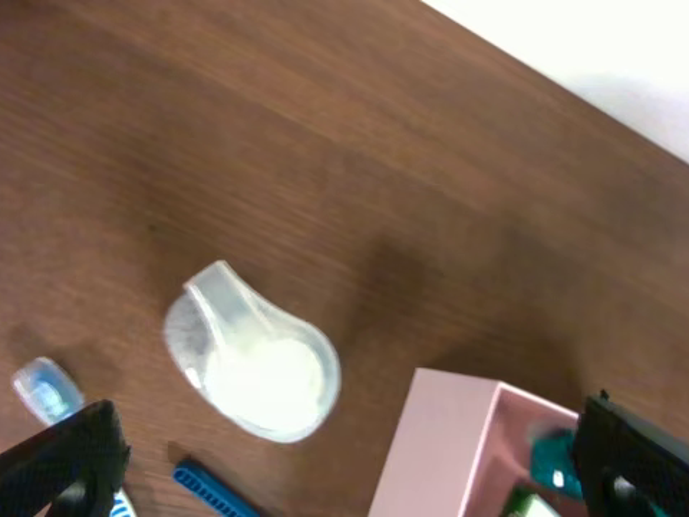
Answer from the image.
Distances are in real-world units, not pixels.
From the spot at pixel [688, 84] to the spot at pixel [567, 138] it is 10 centimeters.
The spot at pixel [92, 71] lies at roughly 30 centimeters from the camera.
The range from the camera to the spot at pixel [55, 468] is 7 centimeters.
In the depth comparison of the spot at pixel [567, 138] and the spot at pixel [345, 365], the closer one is the spot at pixel [345, 365].
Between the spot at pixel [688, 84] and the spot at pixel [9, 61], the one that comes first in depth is the spot at pixel [9, 61].
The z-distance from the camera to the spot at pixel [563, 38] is 37 centimeters.
